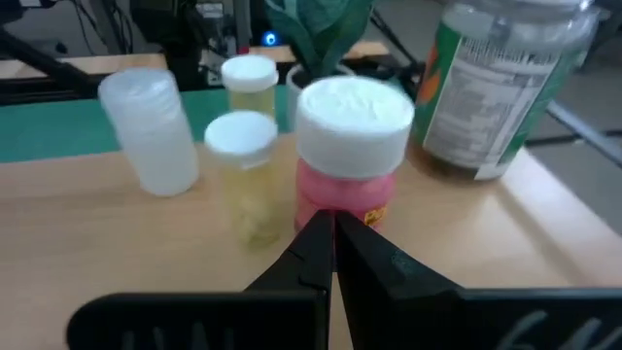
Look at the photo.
Q: Tell which is farther away: the white-capped bottle at pixel x=139, y=92 or the pink bottle at pixel x=355, y=113.
A: I'd go with the white-capped bottle.
Q: longest dimension the white-capped bottle at pixel x=139, y=92
A: Best guess, 6.7cm.
Q: Length of the straight line joining the pink bottle at pixel x=355, y=113 and the white-capped bottle at pixel x=139, y=92?
A: Roughly 10.4cm.
